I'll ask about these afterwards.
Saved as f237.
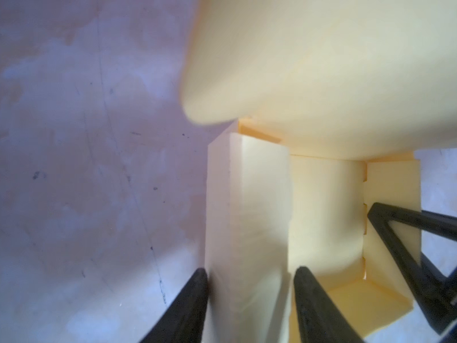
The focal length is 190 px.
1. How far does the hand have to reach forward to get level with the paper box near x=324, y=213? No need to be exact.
0.06 m.
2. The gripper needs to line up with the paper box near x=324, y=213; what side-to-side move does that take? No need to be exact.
0.06 m to the right.
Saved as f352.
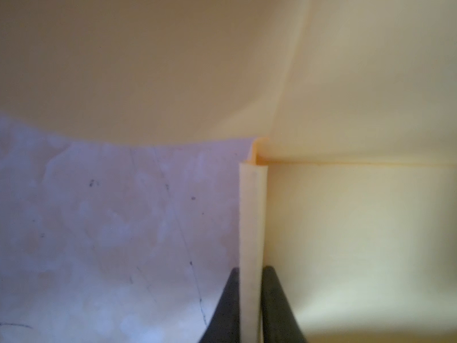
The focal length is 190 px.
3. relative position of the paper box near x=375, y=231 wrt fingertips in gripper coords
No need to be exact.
0.06 m to the right, 0.02 m up, 0.01 m forward.
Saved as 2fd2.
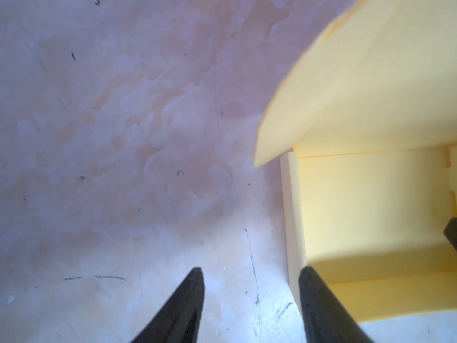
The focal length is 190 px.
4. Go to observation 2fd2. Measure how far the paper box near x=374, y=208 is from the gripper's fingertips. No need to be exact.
0.13 m.
